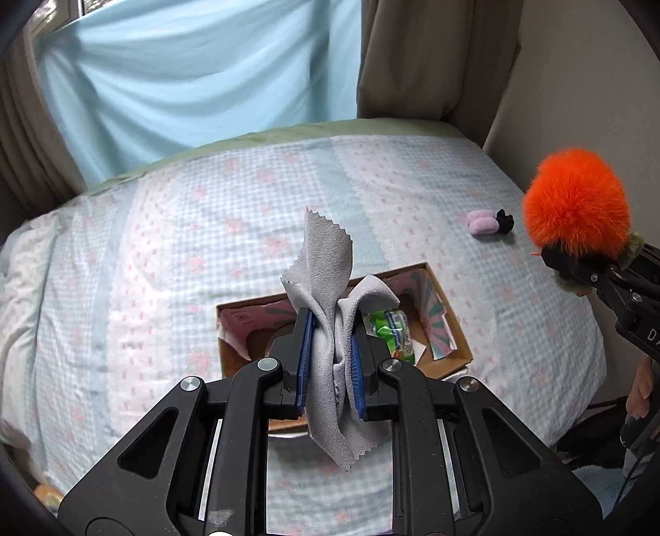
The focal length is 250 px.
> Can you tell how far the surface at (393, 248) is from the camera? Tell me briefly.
The camera sees the surface at (393, 248) at a depth of 19.6 in.
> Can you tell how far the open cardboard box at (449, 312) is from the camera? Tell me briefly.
The camera sees the open cardboard box at (449, 312) at a depth of 12.9 in.
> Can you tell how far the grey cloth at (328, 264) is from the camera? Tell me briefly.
The camera sees the grey cloth at (328, 264) at a depth of 4.9 in.
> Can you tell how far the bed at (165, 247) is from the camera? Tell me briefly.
The camera sees the bed at (165, 247) at a depth of 18.7 in.
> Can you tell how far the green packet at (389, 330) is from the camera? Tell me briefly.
The camera sees the green packet at (389, 330) at a depth of 14.1 in.
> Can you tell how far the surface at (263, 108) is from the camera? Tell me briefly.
The camera sees the surface at (263, 108) at a depth of 33.1 in.
